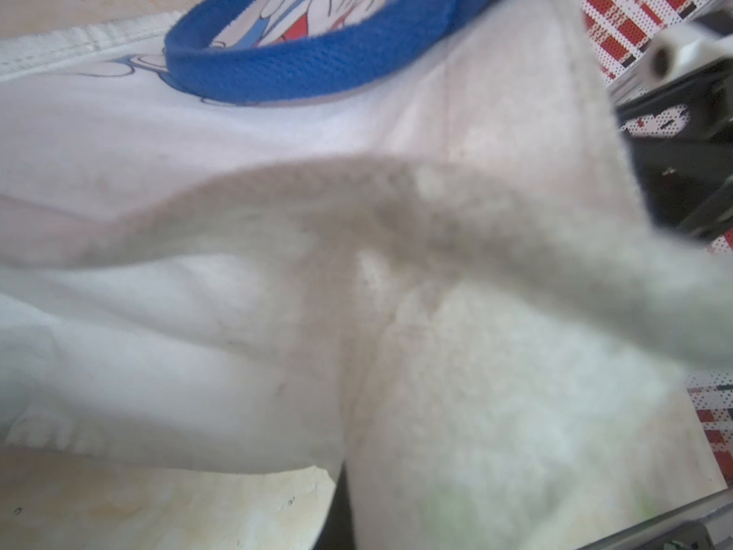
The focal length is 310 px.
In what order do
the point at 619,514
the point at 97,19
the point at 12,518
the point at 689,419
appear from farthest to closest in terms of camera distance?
the point at 689,419
the point at 619,514
the point at 97,19
the point at 12,518

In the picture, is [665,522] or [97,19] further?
[665,522]

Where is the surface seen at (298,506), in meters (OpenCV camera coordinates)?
(-0.047, 0.151, 0.217)

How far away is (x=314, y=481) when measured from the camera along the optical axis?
0.226 m

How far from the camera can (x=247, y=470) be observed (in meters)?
0.194

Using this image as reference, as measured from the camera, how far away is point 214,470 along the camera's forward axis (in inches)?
7.72

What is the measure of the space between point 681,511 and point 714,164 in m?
0.493

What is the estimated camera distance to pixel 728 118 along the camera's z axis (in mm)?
146

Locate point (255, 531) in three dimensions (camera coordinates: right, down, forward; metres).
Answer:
(-0.072, 0.155, 0.202)

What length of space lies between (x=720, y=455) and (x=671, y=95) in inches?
27.01

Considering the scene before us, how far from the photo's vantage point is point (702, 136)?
0.510 feet

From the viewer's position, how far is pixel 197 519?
192mm

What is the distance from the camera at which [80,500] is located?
0.173 m

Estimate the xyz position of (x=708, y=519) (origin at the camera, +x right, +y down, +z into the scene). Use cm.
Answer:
(47.1, 31.5, 41.7)

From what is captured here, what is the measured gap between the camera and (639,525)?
0.360 metres

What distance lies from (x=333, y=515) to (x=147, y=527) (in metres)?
0.187

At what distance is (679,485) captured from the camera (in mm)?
421

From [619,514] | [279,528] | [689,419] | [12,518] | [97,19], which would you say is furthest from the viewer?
[689,419]

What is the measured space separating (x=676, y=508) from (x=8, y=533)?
65.9 centimetres

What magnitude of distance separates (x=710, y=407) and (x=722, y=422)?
23 millimetres

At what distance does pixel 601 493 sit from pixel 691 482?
22.1 cm

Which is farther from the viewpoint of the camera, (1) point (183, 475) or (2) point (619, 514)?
(2) point (619, 514)

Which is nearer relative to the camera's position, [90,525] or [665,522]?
[90,525]
